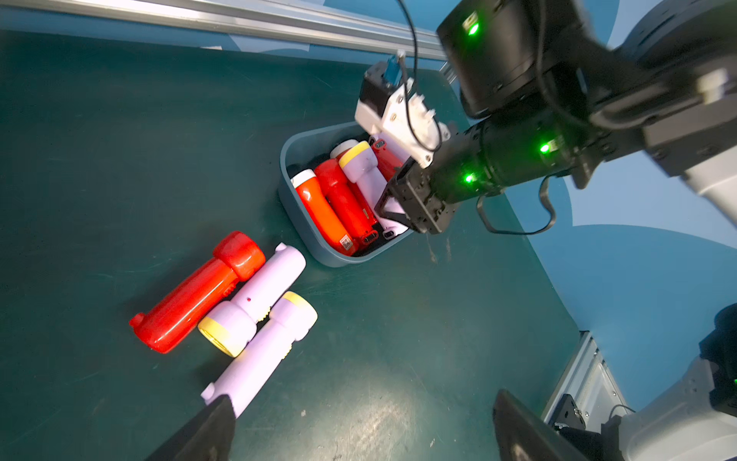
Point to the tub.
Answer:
[306, 236]

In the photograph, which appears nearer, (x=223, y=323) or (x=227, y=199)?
(x=223, y=323)

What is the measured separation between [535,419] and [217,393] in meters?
0.253

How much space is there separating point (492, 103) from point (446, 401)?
36.6 cm

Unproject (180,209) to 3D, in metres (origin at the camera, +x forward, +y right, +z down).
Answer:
(0.278, -0.199, -0.033)

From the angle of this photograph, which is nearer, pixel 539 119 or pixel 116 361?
pixel 539 119

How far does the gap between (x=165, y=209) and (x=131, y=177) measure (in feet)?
0.144

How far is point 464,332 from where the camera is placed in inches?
16.95

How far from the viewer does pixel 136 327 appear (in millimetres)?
219

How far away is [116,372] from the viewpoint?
220 millimetres

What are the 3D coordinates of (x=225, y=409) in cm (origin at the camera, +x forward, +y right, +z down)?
(8.5, -4.6, 5.2)

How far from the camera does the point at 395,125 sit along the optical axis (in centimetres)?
23.2

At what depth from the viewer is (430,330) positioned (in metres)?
0.396

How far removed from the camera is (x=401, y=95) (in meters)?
0.226

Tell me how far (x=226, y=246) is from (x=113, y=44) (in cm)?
27.5

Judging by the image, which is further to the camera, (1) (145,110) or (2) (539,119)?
(1) (145,110)

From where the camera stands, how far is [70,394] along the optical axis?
20.4 cm

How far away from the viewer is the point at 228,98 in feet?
1.139
